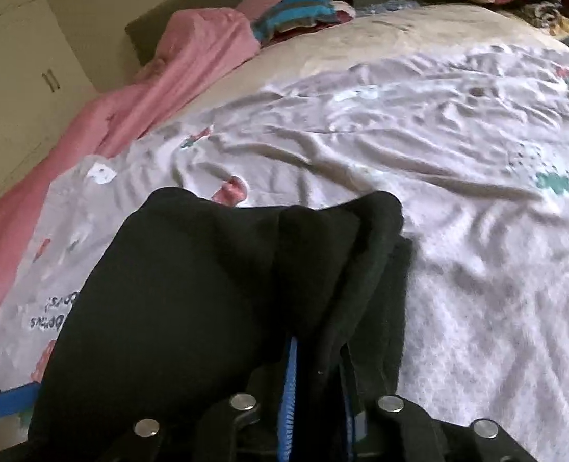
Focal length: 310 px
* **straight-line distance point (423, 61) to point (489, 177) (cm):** 29
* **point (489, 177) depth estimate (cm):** 19
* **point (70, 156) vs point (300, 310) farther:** point (70, 156)
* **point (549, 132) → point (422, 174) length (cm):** 14
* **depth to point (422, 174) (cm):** 22
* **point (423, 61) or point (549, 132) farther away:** point (423, 61)
